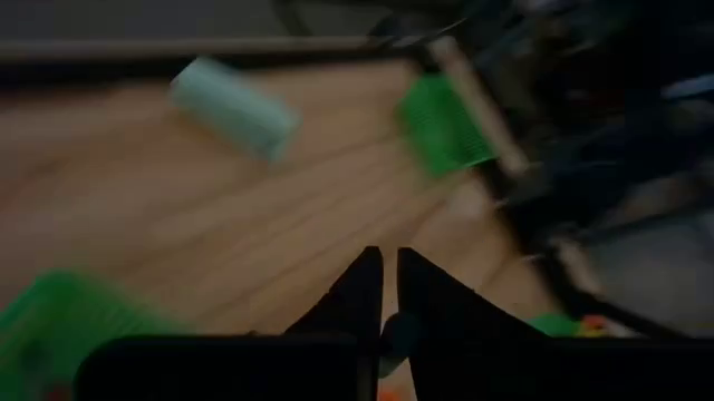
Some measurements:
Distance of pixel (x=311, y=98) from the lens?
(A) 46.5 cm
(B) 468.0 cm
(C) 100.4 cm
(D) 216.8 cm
(A) 46.5 cm
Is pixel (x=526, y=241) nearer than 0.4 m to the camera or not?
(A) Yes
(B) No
(B) No
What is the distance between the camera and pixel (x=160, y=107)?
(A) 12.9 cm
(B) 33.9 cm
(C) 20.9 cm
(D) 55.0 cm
(B) 33.9 cm
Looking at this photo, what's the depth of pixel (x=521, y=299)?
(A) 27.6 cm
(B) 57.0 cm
(B) 57.0 cm
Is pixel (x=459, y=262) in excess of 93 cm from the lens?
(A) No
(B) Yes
(A) No
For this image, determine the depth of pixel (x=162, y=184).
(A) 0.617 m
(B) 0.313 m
(B) 0.313 m
